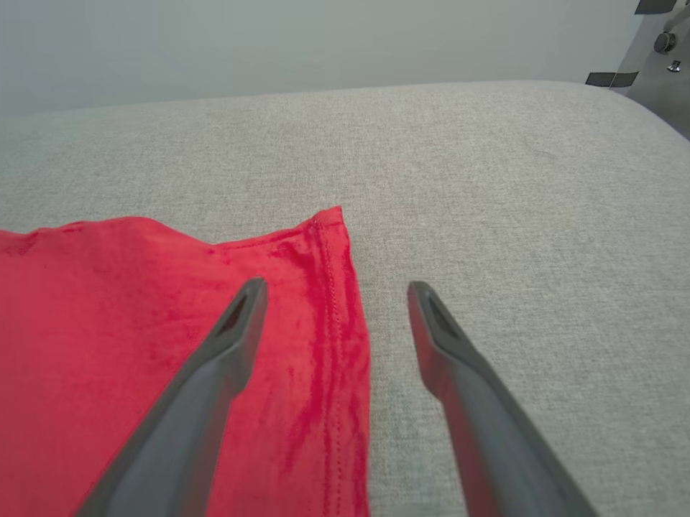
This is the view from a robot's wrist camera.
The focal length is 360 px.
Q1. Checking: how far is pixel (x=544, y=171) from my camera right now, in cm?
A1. 24.3 centimeters

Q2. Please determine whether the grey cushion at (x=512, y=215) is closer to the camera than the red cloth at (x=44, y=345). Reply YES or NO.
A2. NO

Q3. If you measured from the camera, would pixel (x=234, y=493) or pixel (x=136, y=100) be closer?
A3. Pixel (x=234, y=493)

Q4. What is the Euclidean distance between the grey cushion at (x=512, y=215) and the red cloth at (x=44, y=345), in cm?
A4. 25.8 centimeters

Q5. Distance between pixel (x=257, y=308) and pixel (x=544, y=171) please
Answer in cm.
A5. 22.9 centimeters

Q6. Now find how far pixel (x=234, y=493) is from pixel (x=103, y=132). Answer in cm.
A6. 30.8 centimeters

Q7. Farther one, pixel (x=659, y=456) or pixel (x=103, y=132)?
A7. Pixel (x=103, y=132)

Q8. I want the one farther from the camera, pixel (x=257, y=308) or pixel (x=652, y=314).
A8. Pixel (x=652, y=314)

